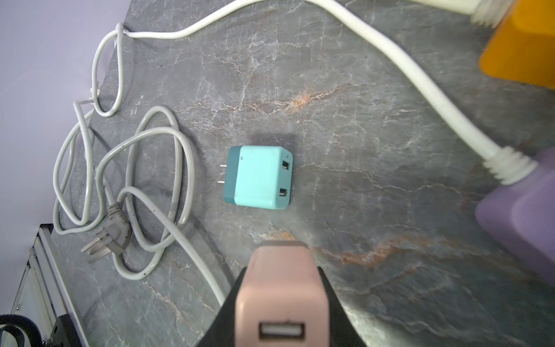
I'd like the distance from the camera to the surface at [498, 241]. No need to be exact.
Answer:
Approximately 9 cm
I'd like the distance from the camera to the pink plug near [282, 303]. No need to be exact.
Answer:
Approximately 5 cm
I'd like the distance from the camera to the surface at [80, 284]. No need to be exact.
Answer:
Approximately 29 cm
I'd like the distance from the camera to the surface at [304, 265]. No need to be exact.
Answer:
Approximately 7 cm
I'd like the distance from the camera to the surface at [482, 15]. No need to be exact.
Answer:
Approximately 10 cm
